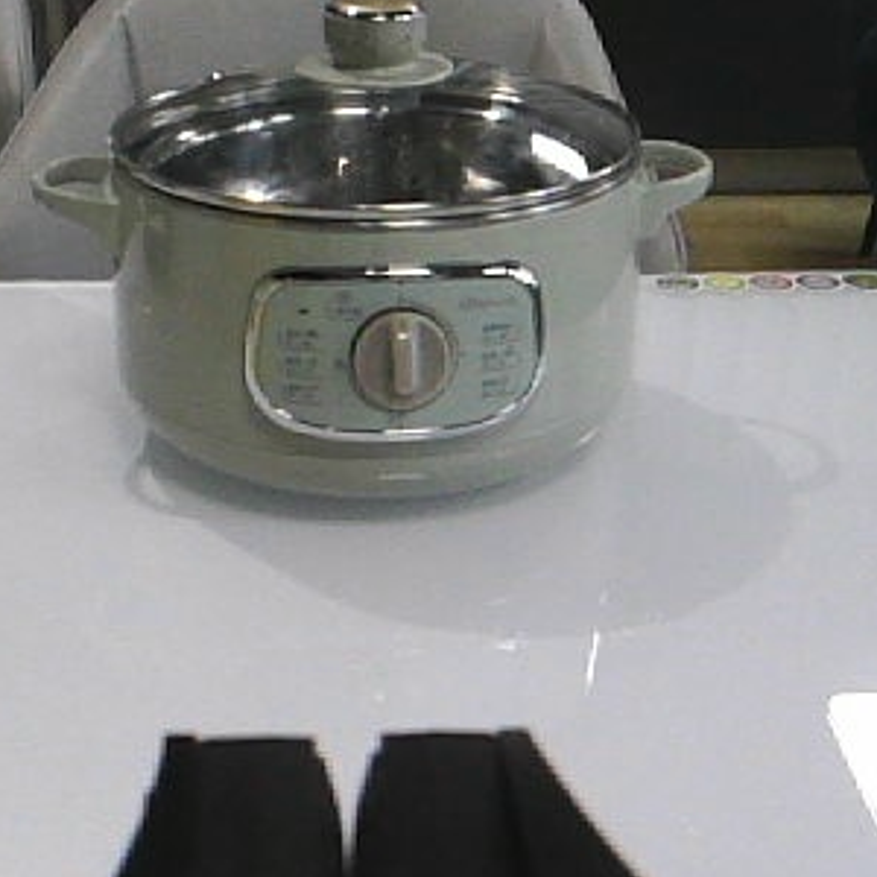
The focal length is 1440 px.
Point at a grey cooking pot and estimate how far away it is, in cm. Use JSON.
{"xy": [372, 244], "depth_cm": 55.6}
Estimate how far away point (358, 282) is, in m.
0.559
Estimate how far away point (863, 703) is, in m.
0.506
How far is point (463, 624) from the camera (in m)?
0.556
